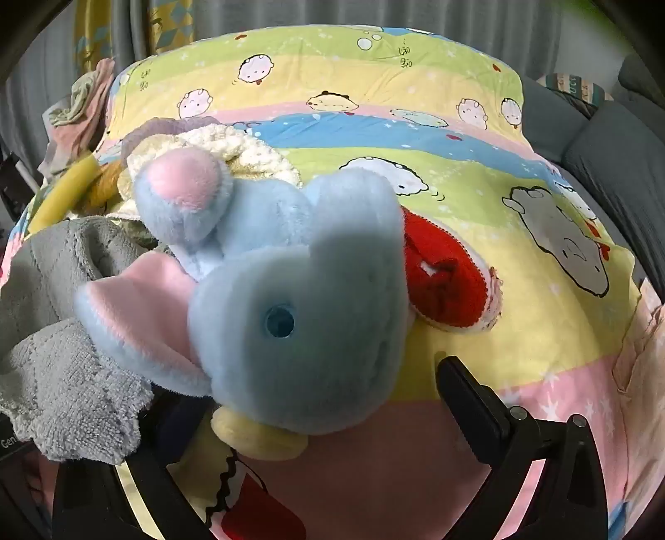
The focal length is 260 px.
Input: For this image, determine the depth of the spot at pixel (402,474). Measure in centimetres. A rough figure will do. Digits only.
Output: 7
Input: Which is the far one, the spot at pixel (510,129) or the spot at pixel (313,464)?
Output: spot at pixel (510,129)
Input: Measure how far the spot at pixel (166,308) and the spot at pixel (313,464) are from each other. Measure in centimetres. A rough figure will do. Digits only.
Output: 7
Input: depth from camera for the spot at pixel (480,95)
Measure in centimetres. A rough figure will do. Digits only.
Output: 37
